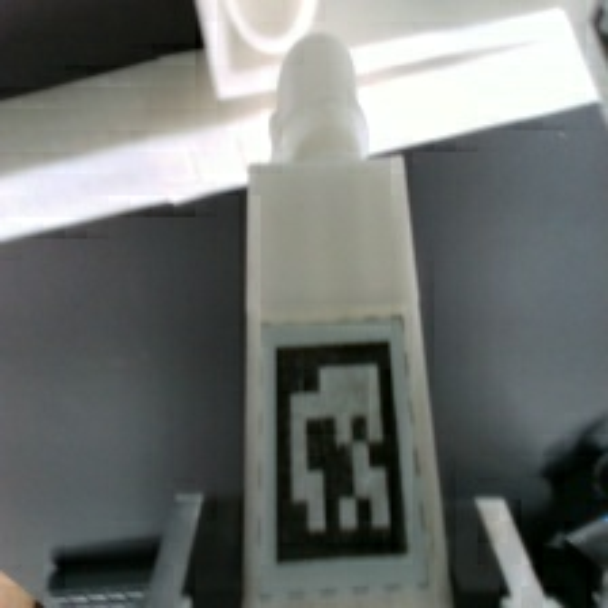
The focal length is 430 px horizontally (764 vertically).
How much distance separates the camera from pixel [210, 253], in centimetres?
around 24.6 cm
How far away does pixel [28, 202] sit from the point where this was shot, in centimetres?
around 18.5 cm
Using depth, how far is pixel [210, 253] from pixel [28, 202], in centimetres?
around 8.9 cm
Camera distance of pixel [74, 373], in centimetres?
around 29.7 cm
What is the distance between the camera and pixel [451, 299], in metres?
around 0.273 m
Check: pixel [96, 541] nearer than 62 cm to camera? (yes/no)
yes
